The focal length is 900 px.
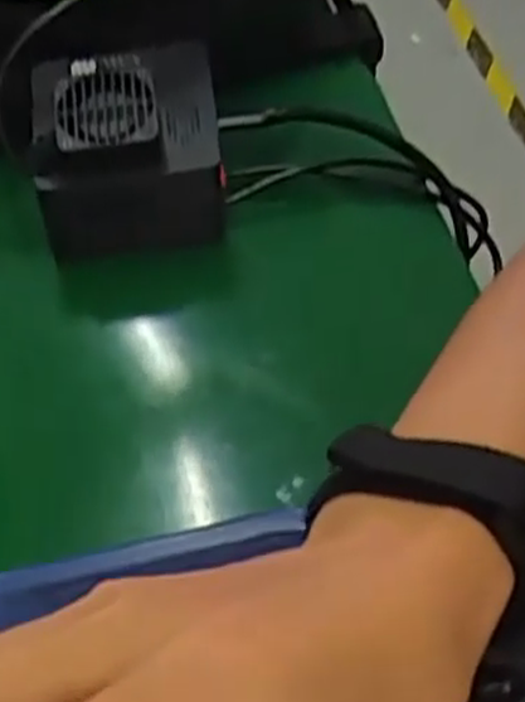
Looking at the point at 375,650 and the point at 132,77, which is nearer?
the point at 375,650

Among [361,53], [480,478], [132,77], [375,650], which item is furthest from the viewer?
[361,53]

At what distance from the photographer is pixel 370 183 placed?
0.424m

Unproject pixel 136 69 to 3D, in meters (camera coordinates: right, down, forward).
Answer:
(-0.054, -0.114, 0.395)

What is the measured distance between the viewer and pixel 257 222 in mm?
431

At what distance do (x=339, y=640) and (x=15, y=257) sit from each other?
0.375m

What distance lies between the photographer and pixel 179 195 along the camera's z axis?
389 mm

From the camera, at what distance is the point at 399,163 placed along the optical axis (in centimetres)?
42.7

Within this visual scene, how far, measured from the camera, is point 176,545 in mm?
300

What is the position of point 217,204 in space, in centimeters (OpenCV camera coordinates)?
(-2.1, -6.0, 40.1)

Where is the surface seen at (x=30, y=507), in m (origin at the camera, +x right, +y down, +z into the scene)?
(-0.177, 0.118, 0.664)

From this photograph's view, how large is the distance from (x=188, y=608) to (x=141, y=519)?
0.532 metres

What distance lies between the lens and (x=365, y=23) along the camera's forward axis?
492mm

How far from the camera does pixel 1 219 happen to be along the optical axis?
47.2cm

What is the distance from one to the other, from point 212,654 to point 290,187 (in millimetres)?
295

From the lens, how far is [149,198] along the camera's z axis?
38.7cm

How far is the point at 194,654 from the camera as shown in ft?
0.517

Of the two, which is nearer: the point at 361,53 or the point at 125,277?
the point at 125,277

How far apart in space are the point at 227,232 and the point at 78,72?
0.092 metres

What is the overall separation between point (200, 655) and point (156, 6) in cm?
33.5

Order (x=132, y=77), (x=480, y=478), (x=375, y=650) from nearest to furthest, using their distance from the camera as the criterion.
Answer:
(x=375, y=650) < (x=480, y=478) < (x=132, y=77)

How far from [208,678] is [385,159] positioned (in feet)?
1.021
